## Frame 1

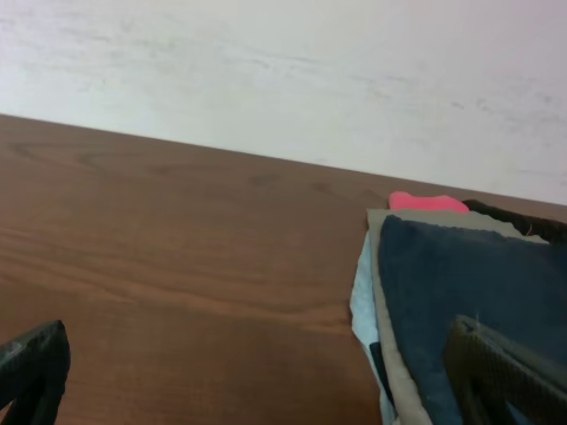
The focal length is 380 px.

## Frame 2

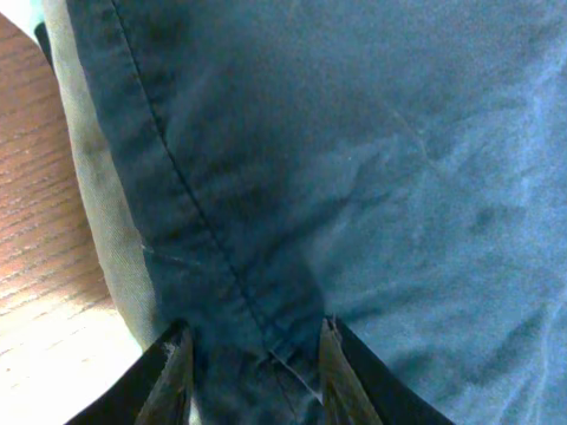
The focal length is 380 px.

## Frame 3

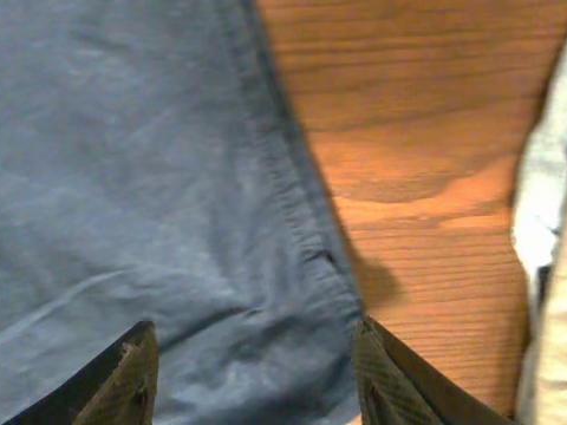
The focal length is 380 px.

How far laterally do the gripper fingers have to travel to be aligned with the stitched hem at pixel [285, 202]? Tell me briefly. Should be 0.015 metres to the right.
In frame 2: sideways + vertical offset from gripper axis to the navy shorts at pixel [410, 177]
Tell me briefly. The move is 0.046 metres to the right and 0.033 metres up.
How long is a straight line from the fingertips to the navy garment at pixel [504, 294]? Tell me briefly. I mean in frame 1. About 0.339 metres straight-line.
